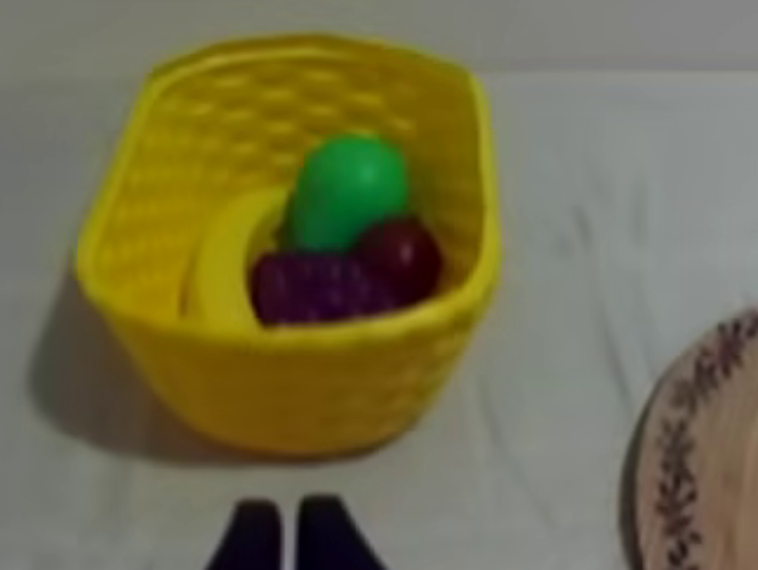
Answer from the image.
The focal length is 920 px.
Question: Judging by the image, how wide do you think the basket is (mm)? A rough figure will do. Number only.
Answer: 187

Question: I'm about to grab the pear. How wide is it (mm)? A rough figure will do. Number only.
Answer: 64

Question: Range to the grapes (mm)? A rough figure will do. Number only.
Answer: 458

Question: Work out whether the basket or the small red fruit is the more distant one.
Answer: small red fruit

Question: Give me the depth of the banana. Measure in mm. A rough figure will do. Number only.
Answer: 510

Question: What's the distance between the pear at (347, 191) and the basket at (288, 396) (mm)? A rough figure will do. Number only.
Answer: 148

